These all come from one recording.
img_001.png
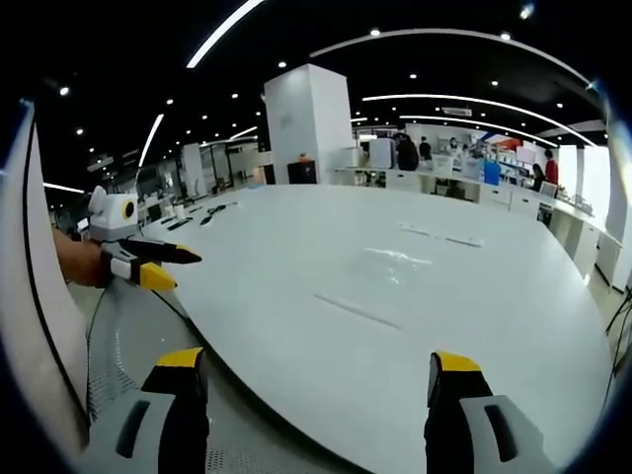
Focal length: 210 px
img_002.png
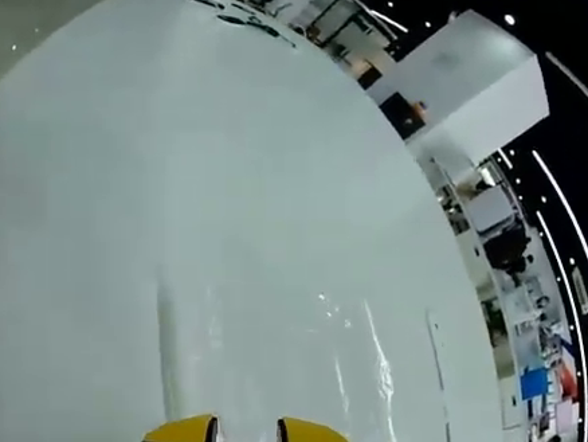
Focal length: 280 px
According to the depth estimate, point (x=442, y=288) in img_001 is 0.34 m from the camera.
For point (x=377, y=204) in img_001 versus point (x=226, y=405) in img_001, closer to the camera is point (x=226, y=405) in img_001.
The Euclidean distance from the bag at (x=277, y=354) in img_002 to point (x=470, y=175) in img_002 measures 2.76 m.
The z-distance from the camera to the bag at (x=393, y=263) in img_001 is 0.44 m.
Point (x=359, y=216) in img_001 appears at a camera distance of 0.75 m.
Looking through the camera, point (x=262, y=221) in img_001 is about 0.81 m away.
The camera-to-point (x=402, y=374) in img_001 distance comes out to 0.21 m.
